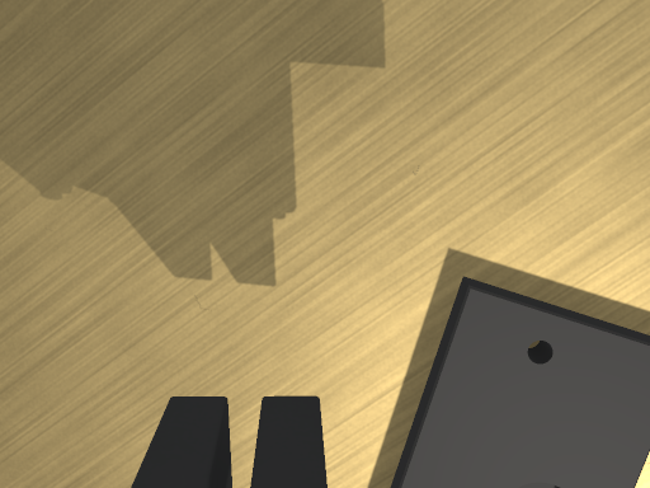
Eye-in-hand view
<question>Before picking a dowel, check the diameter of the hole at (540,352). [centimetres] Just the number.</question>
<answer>0.5</answer>
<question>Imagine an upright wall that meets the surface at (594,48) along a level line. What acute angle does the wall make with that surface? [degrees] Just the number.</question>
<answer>90</answer>
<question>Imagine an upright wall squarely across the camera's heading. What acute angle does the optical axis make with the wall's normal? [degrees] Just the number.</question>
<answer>81</answer>
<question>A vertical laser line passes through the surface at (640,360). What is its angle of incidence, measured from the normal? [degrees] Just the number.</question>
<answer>0</answer>
